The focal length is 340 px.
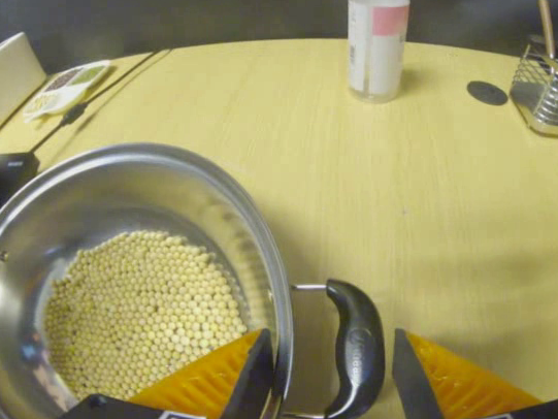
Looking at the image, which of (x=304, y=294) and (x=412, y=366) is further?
(x=304, y=294)

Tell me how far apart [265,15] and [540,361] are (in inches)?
23.45

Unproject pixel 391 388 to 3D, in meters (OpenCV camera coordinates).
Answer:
(0.066, 0.131, 0.175)

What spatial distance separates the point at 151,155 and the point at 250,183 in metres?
0.109

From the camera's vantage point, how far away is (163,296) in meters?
0.233

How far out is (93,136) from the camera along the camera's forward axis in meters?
0.403

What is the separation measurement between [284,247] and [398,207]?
0.100m

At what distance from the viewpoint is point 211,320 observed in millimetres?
215

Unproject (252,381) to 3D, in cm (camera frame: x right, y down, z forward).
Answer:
(-1.3, 7.3, 11.0)

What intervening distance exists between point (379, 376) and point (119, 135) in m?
0.415

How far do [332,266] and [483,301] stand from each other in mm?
116

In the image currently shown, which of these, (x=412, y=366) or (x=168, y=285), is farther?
(x=168, y=285)

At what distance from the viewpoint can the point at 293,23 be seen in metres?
0.453

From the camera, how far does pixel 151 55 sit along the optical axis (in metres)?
0.531

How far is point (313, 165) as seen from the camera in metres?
0.304

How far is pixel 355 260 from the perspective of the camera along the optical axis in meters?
0.238

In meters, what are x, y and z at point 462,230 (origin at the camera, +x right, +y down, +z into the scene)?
(0.145, 0.020, 0.234)

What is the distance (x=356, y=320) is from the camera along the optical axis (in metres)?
0.139

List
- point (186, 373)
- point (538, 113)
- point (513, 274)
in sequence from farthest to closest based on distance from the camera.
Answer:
point (538, 113), point (513, 274), point (186, 373)

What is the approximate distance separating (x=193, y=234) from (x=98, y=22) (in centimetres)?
56.1

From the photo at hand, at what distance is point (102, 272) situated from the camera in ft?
0.822

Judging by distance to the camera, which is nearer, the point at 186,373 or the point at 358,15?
the point at 186,373

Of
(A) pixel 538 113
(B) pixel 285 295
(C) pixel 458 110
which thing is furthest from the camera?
(C) pixel 458 110
